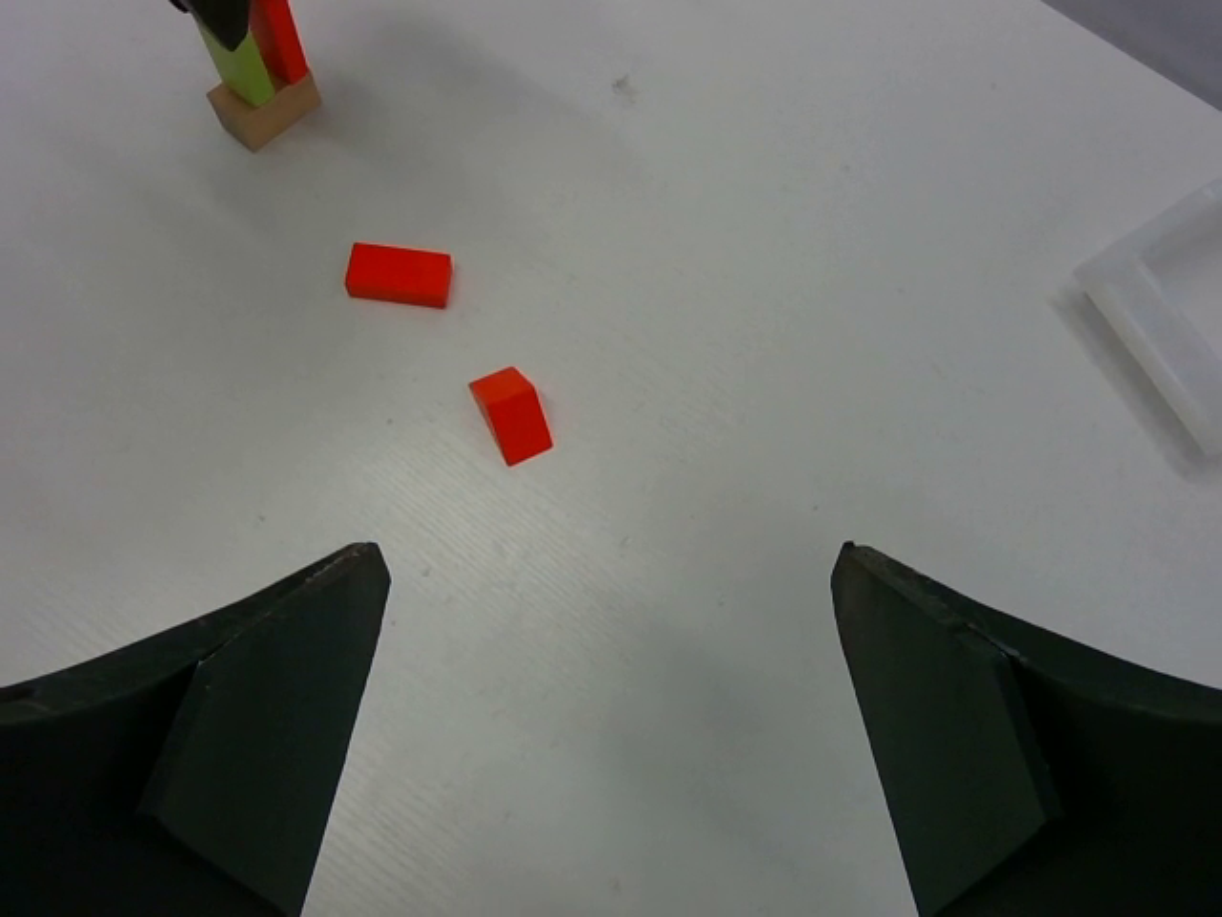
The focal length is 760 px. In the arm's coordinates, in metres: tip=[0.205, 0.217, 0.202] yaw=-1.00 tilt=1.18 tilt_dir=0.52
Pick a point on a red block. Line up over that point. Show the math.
Red block: pixel (506, 396)
Going straight down, the gripper lands at: (560, 645)
Offset right in the picture ≈ -0.028 m
Offset up in the picture ≈ 0.112 m
Picture right, in the arm's axes = (cos(yaw), sin(yaw)) = (cos(-1.00), sin(-1.00)) = (0.540, -0.841)
Picture up, in the arm's axes = (-sin(yaw), cos(yaw)) = (0.841, 0.540)
Move = offset right * picture right + offset up * picture up = -0.028 * (0.540, -0.841) + 0.112 * (0.841, 0.540) = (0.079, 0.084) m
Goal = tip + move = (0.205, 0.217) + (0.079, 0.084) = (0.284, 0.301) m
Length of the move = sqrt(0.079^2 + 0.084^2) = 0.115 m
Lined up to begin with (within 0.02 m)? 0.115 >= 0.02, so no
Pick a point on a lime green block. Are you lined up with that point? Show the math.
Lime green block: pixel (243, 71)
Going straight down, the gripper lands at: (560, 645)
Offset right in the picture ≈ -0.163 m
Offset up in the picture ≈ 0.270 m
Picture right, in the arm's axes = (cos(yaw), sin(yaw)) = (cos(-1.00), sin(-1.00)) = (0.540, -0.841)
Picture up, in the arm's axes = (-sin(yaw), cos(yaw)) = (0.841, 0.540)
Move = offset right * picture right + offset up * picture up = -0.163 * (0.540, -0.841) + 0.270 * (0.841, 0.540) = (0.139, 0.283) m
Goal = tip + move = (0.205, 0.217) + (0.139, 0.283) = (0.344, 0.500) m
Length of the move = sqrt(0.139^2 + 0.283^2) = 0.315 m
Lined up (within 0.02 m)? 0.315 >= 0.02, so no
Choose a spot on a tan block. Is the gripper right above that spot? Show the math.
Tan block: pixel (256, 125)
Going straight down, the gripper lands at: (560, 645)
Offset right in the picture ≈ -0.165 m
Offset up in the picture ≈ 0.263 m
Picture right, in the arm's axes = (cos(yaw), sin(yaw)) = (cos(-1.00), sin(-1.00)) = (0.540, -0.841)
Picture up, in the arm's axes = (-sin(yaw), cos(yaw)) = (0.841, 0.540)
Move = offset right * picture right + offset up * picture up = -0.165 * (0.540, -0.841) + 0.263 * (0.841, 0.540) = (0.132, 0.281) m
Goal = tip + move = (0.205, 0.217) + (0.132, 0.281) = (0.337, 0.498) m
Length of the move = sqrt(0.132^2 + 0.281^2) = 0.310 m
Lined up (within 0.02 m)? 0.310 >= 0.02, so no
